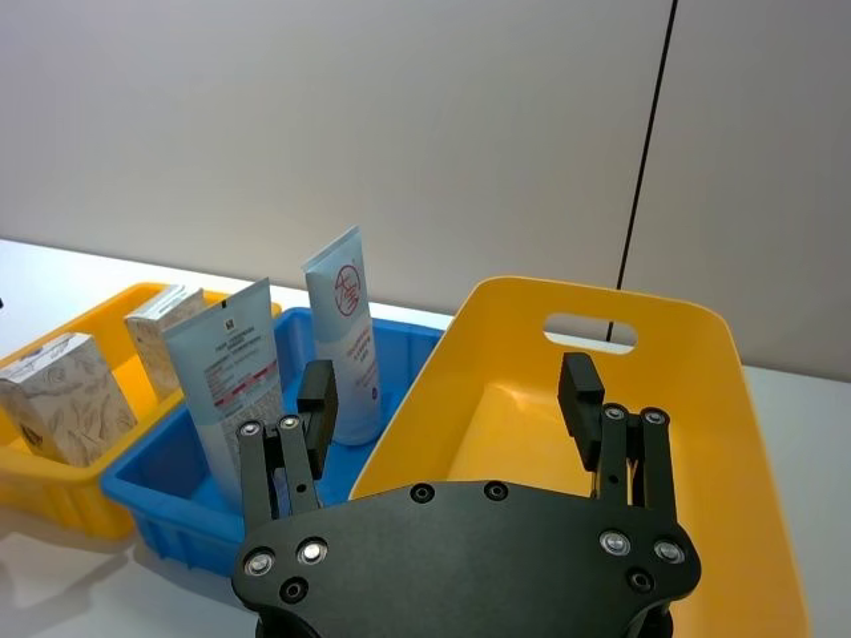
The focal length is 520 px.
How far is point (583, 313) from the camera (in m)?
0.42
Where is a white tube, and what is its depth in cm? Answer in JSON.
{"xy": [343, 334], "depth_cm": 38.0}
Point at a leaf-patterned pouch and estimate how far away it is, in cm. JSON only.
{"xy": [67, 400], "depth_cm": 35.9}
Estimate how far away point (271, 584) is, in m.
0.10
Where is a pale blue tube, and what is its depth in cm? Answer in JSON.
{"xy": [233, 386], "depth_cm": 30.5}
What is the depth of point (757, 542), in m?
0.24
